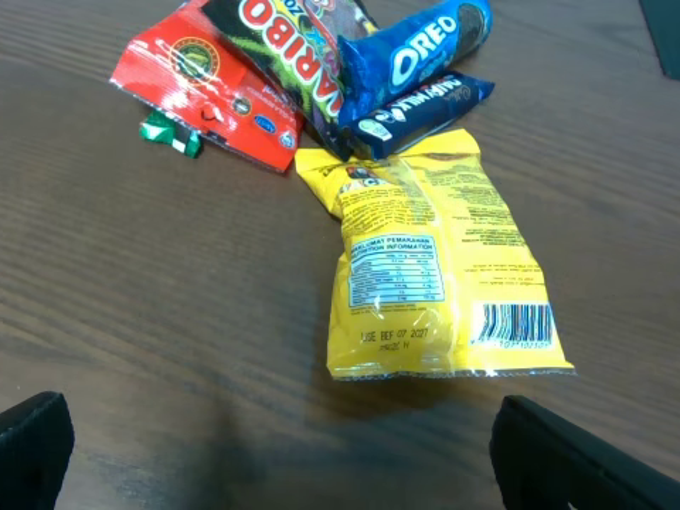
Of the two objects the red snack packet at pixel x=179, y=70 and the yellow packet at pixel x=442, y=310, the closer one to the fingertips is the yellow packet.
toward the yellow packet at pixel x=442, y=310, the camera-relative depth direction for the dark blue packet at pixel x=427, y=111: closer
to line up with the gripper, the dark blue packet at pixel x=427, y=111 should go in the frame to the left.
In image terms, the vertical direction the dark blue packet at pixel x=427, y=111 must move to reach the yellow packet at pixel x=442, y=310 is down.
